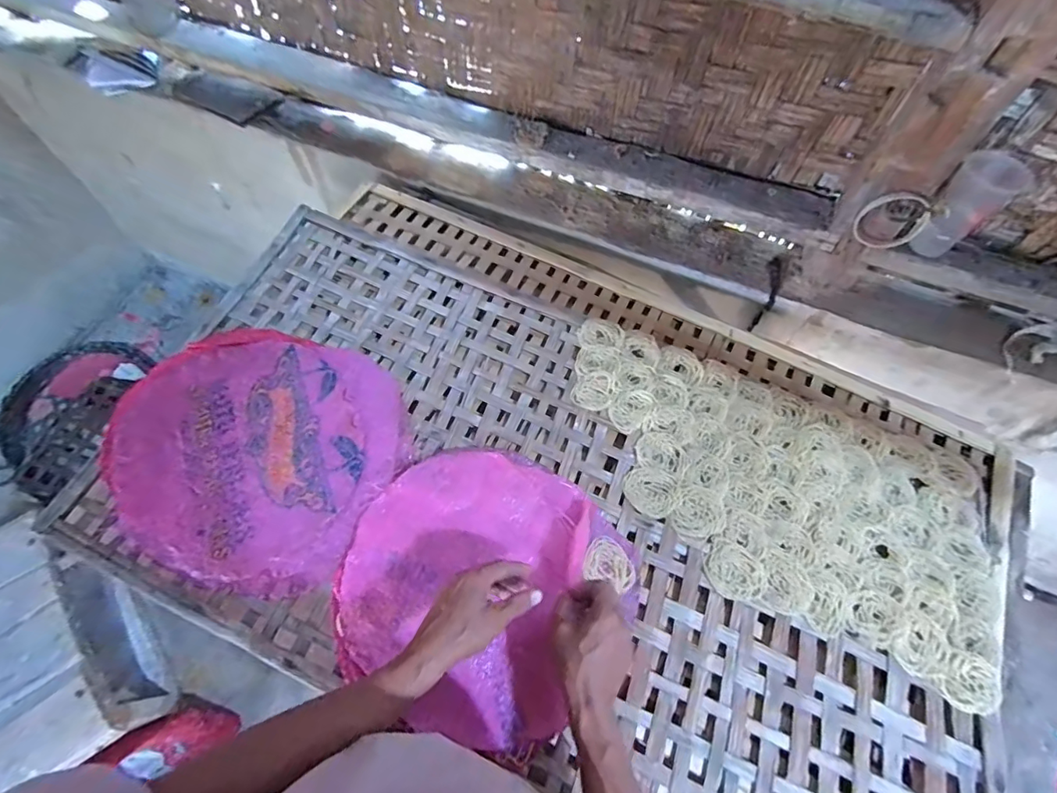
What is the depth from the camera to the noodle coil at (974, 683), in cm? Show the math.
Edges: (943, 677), (998, 706)
Actual size parallel to the image plane ≈ 7.5 cm
Apparent size = sqrt((998 - 943)^2 + (706 - 677)^2) = 62 px
Focal length ≈ 490 px
Distance from the camera = focal length * actual size / apparent size = 490 * 7.5 / 62 = 59.3 cm
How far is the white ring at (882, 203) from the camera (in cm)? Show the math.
Edges: (857, 242), (925, 197)
Actual size parallel to the image plane ≈ 12.2 cm
Apparent size = sqrt((925 - 857)^2 + (242 - 197)^2) = 82 px
Distance from the camera = focal length * actual size / apparent size = 490 * 12.2 / 82 = 72.9 cm
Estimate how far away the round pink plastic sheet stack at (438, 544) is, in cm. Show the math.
Edges: (566, 480), (413, 729)
Actual size parallel to the image plane ≈ 36.4 cm
Apparent size = sqrt((566 - 413)^2 + (729 - 480)^2) = 292 px
Distance from the camera = focal length * actual size / apparent size = 490 * 36.4 / 292 = 61.1 cm
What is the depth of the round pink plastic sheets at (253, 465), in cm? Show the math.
Edges: (99, 455), (406, 455)
Actual size parallel to the image plane ≈ 44.1 cm
Apparent size = 406 - 99 = 307 px
Distance from the camera = focal length * actual size / apparent size = 490 * 44.1 / 307 = 70.4 cm
